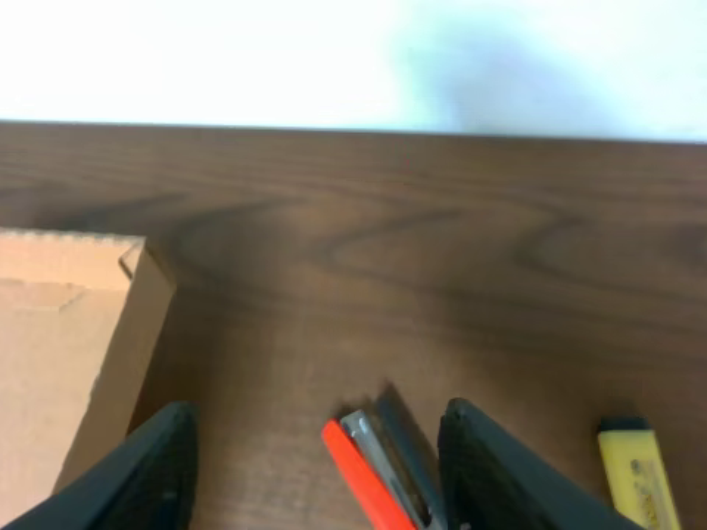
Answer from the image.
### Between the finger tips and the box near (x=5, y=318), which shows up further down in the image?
The finger tips are further down in the image.

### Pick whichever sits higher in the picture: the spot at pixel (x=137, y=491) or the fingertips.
The fingertips are higher in the picture.

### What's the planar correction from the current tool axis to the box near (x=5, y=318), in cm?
Aligning the claw with the box near (x=5, y=318) in the tool frame takes 15.4 cm left and 5.2 cm down.

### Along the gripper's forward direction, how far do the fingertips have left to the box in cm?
The remaining forward travel before the fingers are even with the box is 13.0 cm.

